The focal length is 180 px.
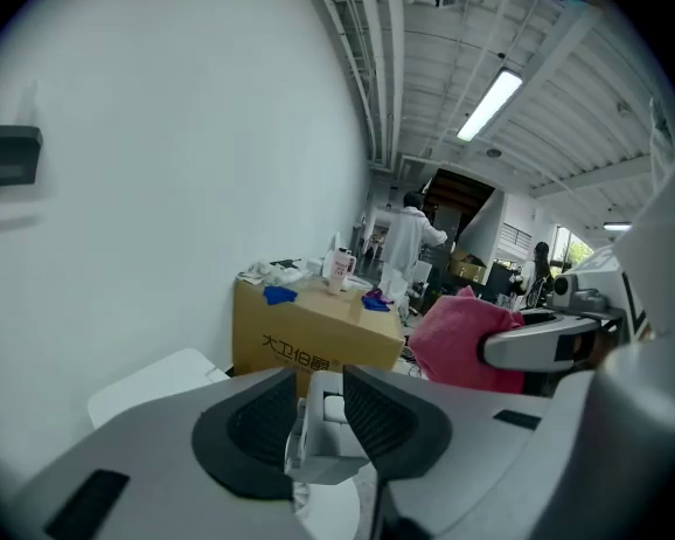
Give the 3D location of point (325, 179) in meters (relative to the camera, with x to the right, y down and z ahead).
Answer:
(-0.101, -0.809, 1.488)

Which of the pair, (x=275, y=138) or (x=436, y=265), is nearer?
(x=275, y=138)

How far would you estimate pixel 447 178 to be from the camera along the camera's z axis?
10.370 feet

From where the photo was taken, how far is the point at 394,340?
0.630 m

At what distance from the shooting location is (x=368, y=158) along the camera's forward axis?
3.039 metres

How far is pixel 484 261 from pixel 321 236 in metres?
3.228

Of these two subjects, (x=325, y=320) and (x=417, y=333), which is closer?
(x=417, y=333)

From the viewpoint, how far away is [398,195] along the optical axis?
154.17 inches

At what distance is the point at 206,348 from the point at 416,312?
2927 millimetres

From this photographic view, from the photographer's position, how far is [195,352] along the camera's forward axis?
17.79 inches

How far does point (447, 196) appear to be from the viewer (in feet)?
11.281

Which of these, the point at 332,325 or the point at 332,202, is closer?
the point at 332,325

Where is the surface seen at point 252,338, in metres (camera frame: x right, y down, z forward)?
(-0.415, 0.335, 0.773)

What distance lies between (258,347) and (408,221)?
1737mm

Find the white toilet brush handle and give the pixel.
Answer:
(324, 431)

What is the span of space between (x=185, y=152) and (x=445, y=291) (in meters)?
3.604

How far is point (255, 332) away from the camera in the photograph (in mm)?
762

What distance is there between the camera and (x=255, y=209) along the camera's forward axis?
2.561ft
